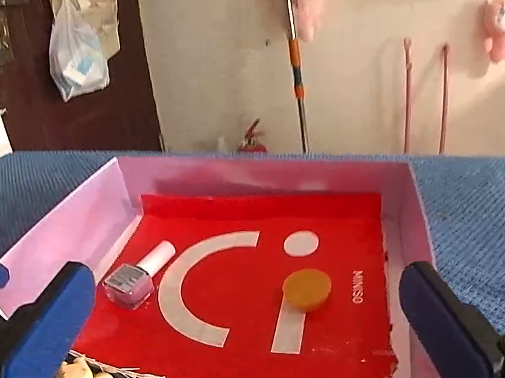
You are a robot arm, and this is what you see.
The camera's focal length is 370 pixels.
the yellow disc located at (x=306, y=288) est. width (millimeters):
37
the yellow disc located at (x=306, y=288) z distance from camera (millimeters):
271
